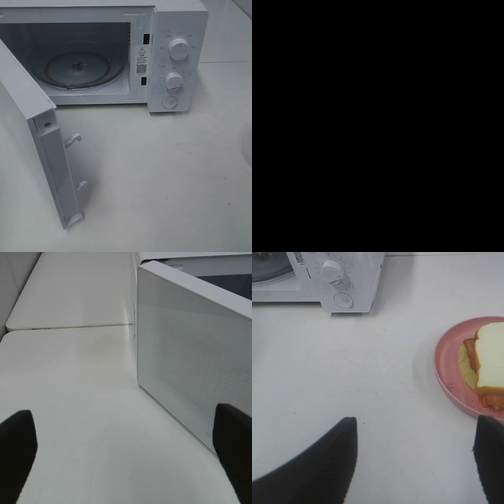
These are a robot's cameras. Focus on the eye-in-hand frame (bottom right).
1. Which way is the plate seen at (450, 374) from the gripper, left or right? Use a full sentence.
Aligning the TCP with the plate seen at (450, 374) requires a shift to the right.
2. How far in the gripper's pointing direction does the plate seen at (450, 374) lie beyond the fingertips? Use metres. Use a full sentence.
The plate seen at (450, 374) lies ahead of the gripper tips, along the gripper axis, by 0.29 metres.
